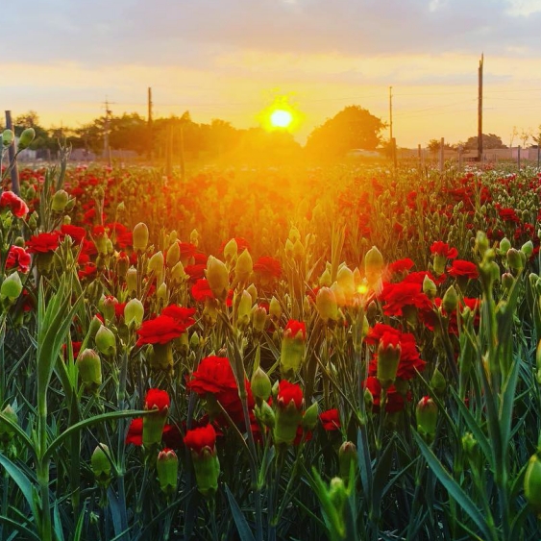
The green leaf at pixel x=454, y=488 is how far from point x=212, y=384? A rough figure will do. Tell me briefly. Looks like 10 inches.
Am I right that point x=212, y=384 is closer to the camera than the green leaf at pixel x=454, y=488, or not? No
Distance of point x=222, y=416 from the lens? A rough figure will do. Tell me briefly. About 34 inches from the camera.
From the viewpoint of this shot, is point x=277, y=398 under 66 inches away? Yes
